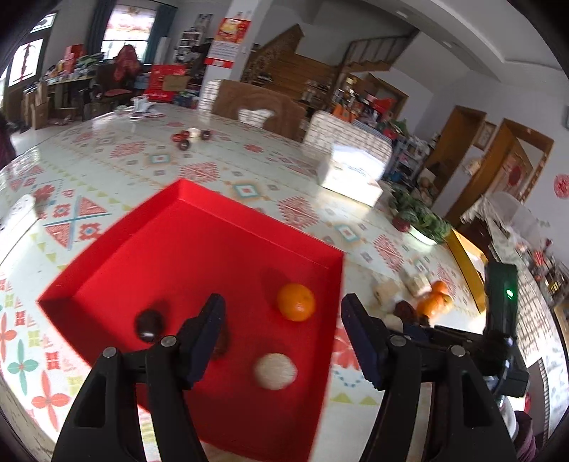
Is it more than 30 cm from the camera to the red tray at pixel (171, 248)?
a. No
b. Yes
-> a
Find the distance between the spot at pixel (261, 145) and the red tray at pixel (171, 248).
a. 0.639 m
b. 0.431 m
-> b
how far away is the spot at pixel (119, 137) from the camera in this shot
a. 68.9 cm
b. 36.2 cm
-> b
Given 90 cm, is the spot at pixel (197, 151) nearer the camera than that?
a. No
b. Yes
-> b
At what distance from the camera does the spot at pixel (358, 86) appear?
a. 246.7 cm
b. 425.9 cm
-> a
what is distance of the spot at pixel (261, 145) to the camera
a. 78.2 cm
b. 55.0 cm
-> b
